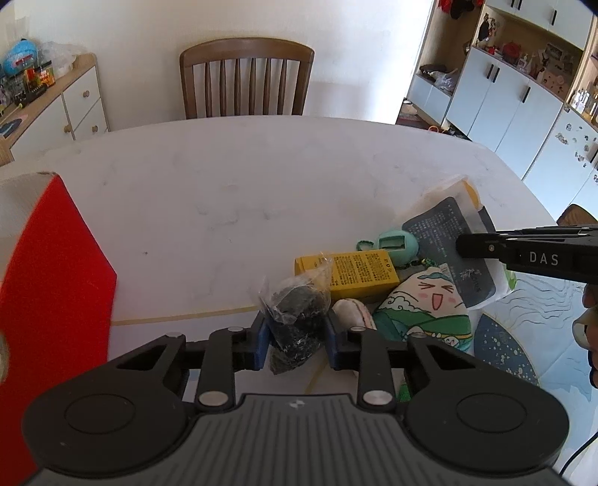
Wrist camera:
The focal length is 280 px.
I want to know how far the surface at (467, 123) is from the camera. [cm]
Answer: Its depth is about 191.0 centimetres.
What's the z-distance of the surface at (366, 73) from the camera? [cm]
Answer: 98.9 centimetres.
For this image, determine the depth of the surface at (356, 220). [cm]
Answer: The camera is 27.3 centimetres from the surface at (356, 220).
